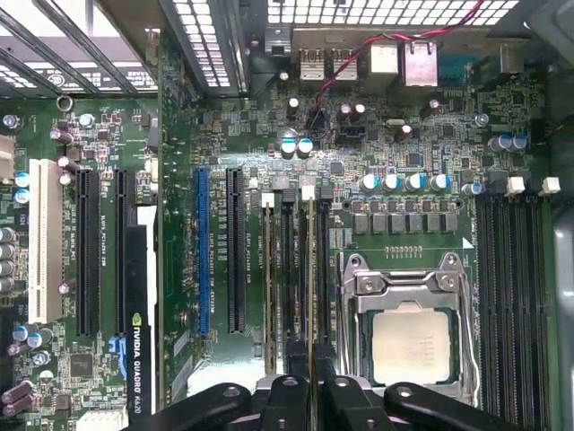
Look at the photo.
the CPU socket at (x=408, y=337) camera distance - 195 mm
estimated depth of point (x=76, y=220) - 192 mm
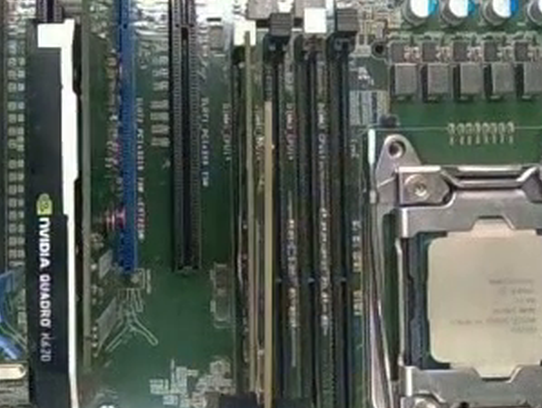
the CPU socket at (x=493, y=301) camera distance - 230 mm
estimated depth of point (x=93, y=44) - 157 mm
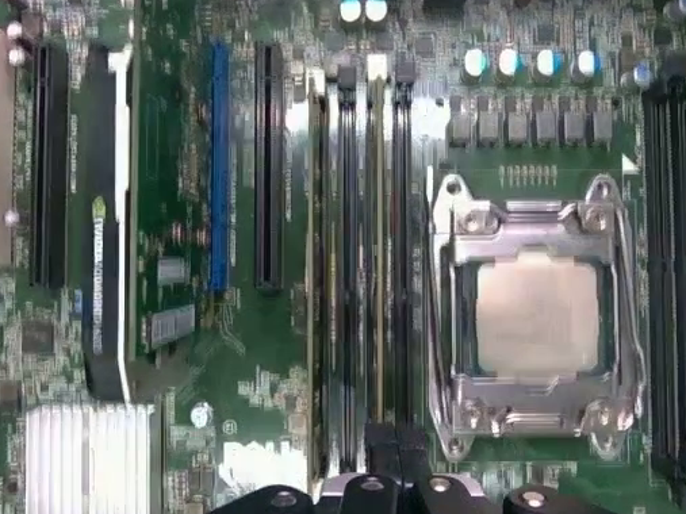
the processor socket at (x=536, y=310) camera distance - 188 mm
estimated depth of point (x=597, y=406) - 189 mm
